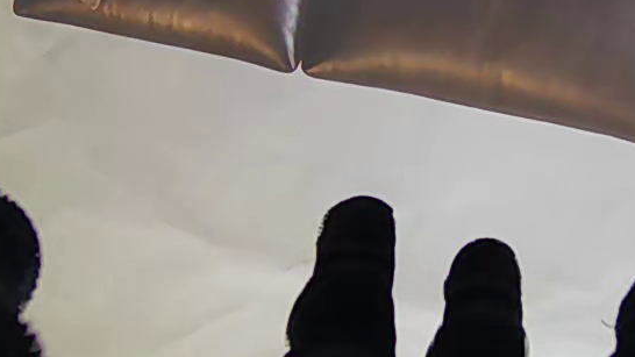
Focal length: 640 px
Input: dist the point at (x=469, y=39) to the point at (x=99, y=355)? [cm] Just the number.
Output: 53.9
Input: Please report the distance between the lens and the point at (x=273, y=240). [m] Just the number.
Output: 0.661
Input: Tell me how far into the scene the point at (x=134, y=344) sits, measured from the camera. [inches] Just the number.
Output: 29.6
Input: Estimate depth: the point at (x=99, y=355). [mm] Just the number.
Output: 777
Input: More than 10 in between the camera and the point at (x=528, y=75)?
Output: yes
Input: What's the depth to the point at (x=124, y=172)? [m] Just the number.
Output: 0.752
